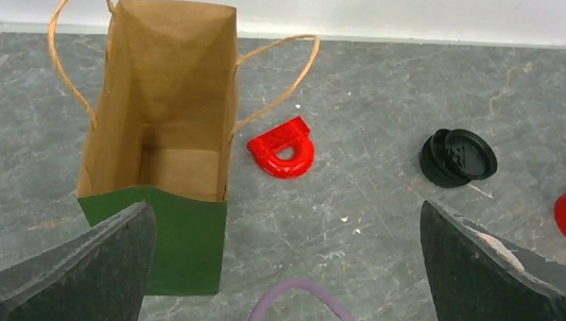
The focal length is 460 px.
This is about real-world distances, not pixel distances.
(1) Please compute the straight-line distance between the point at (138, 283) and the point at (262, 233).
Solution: 49.8 centimeters
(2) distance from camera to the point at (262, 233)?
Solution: 62.7 centimeters
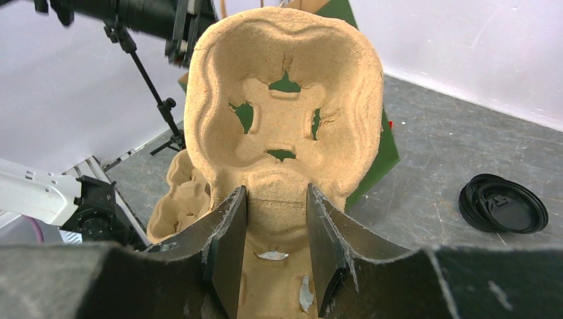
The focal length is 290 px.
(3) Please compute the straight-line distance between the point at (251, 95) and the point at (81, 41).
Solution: 62.6 centimeters
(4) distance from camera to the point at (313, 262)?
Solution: 11.3 centimeters
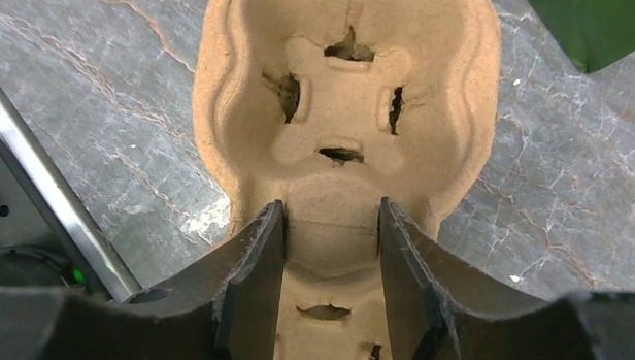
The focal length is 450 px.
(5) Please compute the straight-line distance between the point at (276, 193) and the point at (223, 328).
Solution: 9.0 centimeters
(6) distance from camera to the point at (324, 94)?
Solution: 19.8 centimeters
